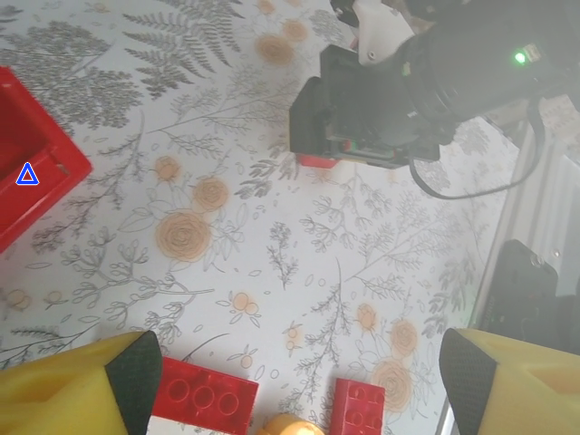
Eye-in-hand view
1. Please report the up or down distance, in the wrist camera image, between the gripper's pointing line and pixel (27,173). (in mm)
7 millimetres up
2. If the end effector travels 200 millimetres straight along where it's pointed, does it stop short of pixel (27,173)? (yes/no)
no
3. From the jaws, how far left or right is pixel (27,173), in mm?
155 millimetres to the left
